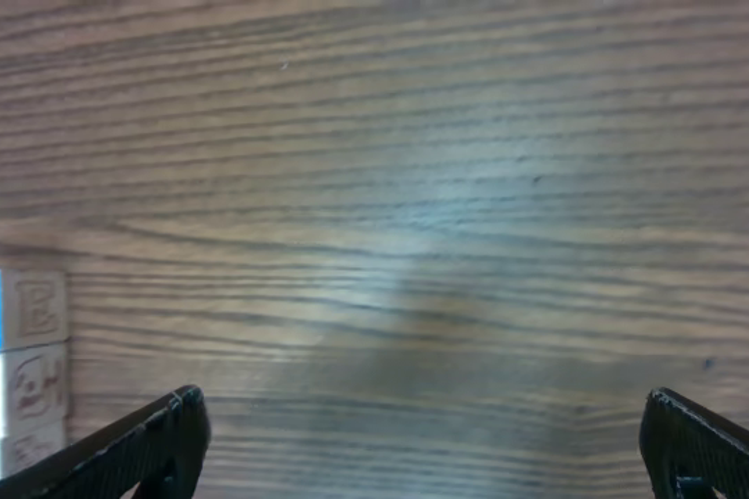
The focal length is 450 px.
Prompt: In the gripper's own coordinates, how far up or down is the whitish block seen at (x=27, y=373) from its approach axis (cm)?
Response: Down 4.2 centimetres.

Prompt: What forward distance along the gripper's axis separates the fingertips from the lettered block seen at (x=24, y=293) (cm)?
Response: 7.4 centimetres.

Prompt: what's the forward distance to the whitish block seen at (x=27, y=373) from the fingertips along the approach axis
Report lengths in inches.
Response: 2.4 inches.

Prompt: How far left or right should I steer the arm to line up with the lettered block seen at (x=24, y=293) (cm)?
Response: Left 15.1 centimetres.

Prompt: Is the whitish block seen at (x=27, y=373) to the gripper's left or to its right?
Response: Left.

